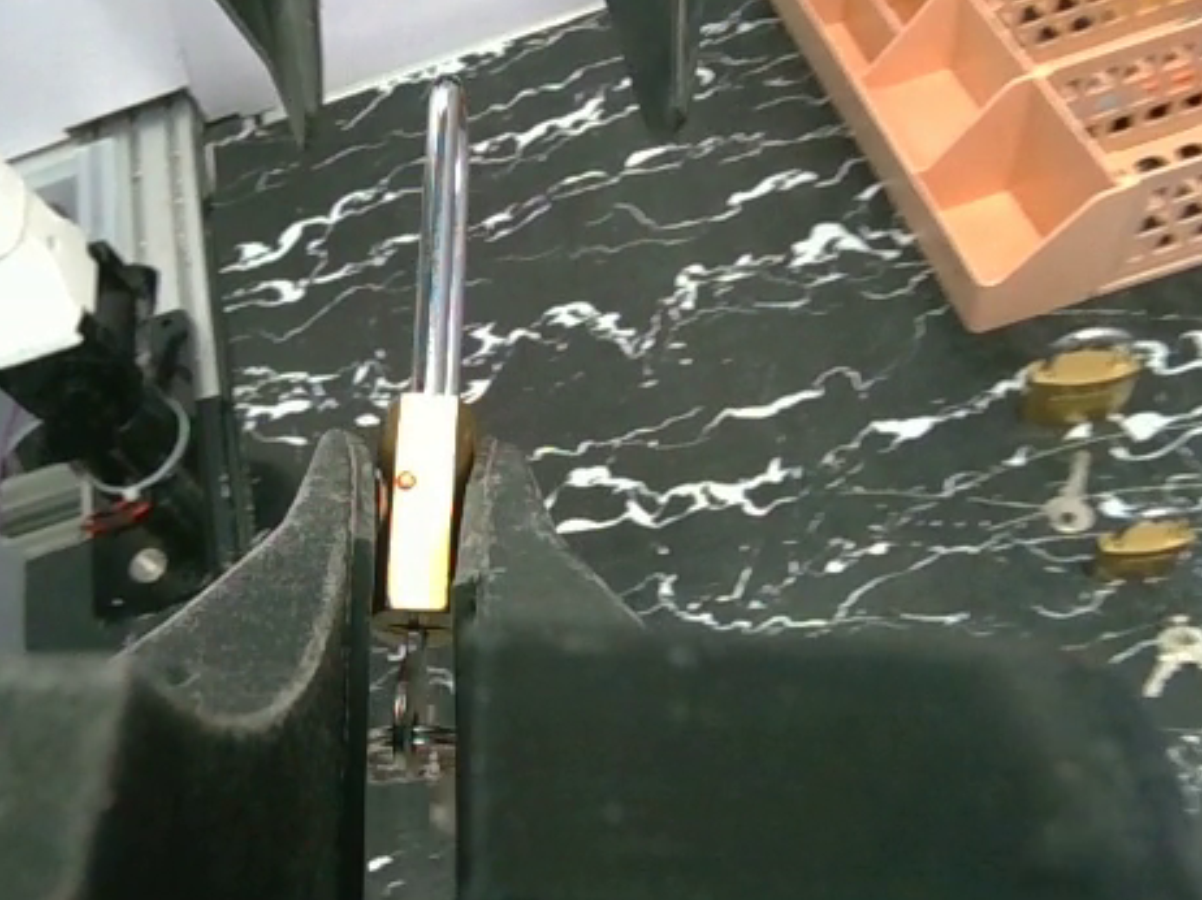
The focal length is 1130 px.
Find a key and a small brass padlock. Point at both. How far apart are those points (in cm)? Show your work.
Key: at (1070, 513), depth ≈ 52.5 cm
Small brass padlock: at (1078, 391), depth ≈ 52.8 cm
Difference in the image plane ≈ 5.7 cm
Depth difference = 52.8 - 52.5 = 0.3 cm
Straight-line distance = √(difference in the image plane² + depth difference²) = √(5.7² + 0.3²) = 5.7 cm
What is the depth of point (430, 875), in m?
0.50
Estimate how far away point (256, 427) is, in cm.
66.0
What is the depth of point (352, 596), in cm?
9.7
